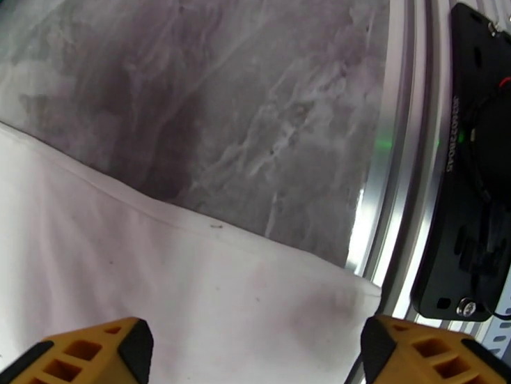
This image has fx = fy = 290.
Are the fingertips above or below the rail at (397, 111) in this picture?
below
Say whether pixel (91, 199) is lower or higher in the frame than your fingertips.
higher
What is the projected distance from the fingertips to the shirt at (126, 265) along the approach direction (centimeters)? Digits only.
4.9
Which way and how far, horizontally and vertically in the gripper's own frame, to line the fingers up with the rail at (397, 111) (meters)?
right: 0.071, up: 0.058
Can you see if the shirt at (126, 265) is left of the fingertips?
yes
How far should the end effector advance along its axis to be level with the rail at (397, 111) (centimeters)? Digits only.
8.0
